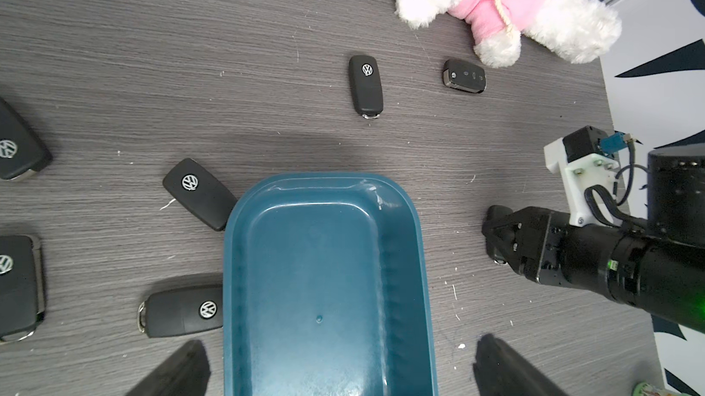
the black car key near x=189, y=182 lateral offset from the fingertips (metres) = 0.128 left
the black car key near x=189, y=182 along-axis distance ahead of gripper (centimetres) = 16.4
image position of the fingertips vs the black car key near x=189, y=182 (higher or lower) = lower
